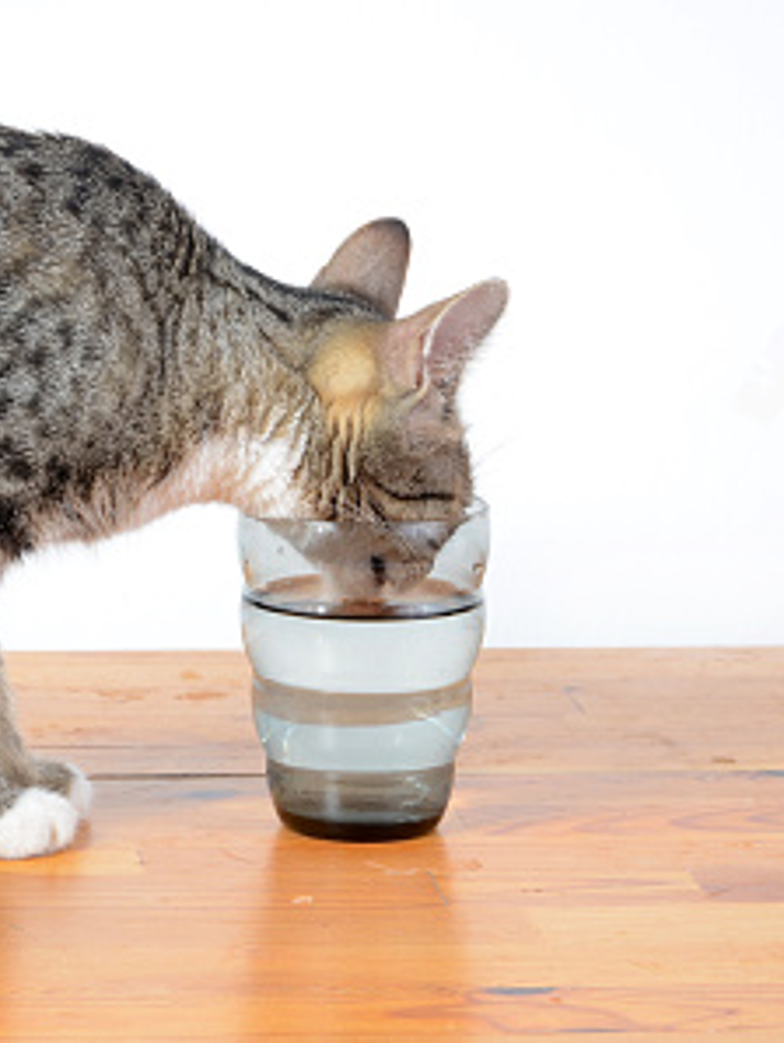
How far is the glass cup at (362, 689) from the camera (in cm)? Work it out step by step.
Endpoints: (324, 523), (324, 837)
Real size: about 10.7 cm
Apparent size = 837 - 523 = 314 px
Focal length: about 3440 px
Depth = focal length * real size / apparent size = 3440 * 10.7 / 314 = 117.2 cm
